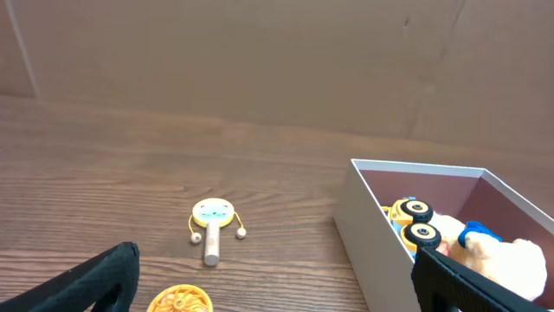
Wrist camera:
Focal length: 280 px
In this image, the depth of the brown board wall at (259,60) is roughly 555 mm.
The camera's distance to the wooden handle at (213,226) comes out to 317 mm.
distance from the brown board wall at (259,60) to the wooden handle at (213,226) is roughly 361 mm
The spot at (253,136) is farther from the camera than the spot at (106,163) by 145 mm.
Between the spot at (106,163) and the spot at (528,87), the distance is 848 mm.
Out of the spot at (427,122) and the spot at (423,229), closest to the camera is the spot at (423,229).
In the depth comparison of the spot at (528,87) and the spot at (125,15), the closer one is the spot at (125,15).
